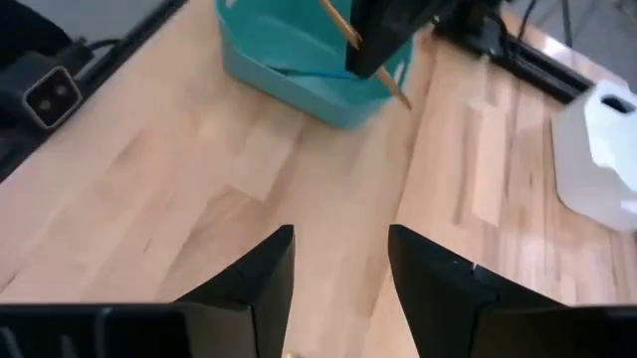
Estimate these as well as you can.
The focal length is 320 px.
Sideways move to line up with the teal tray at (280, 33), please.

It's 5.8 cm to the left.

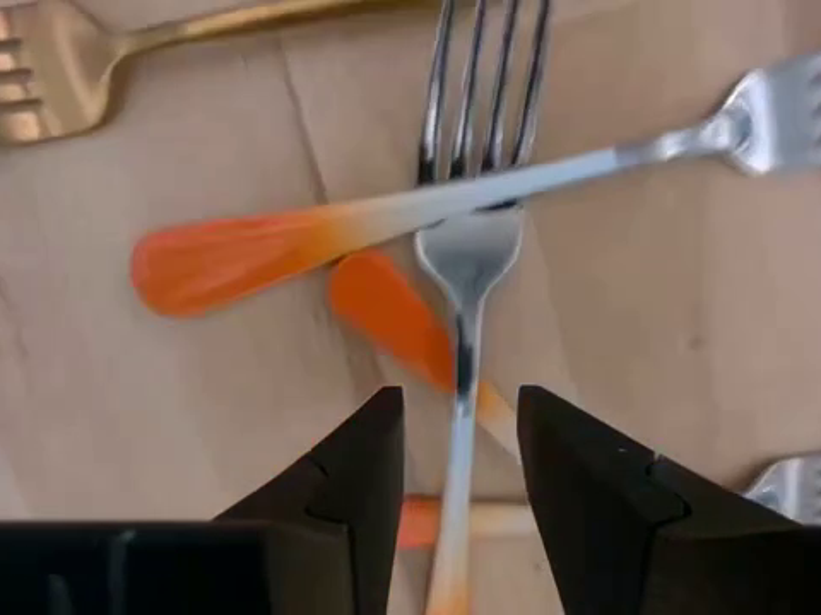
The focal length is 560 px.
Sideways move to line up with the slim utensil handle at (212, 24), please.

It's 5.4 cm to the left.

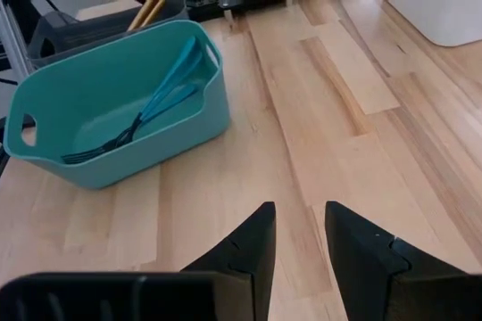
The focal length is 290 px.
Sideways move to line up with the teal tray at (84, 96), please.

It's 24.2 cm to the left.

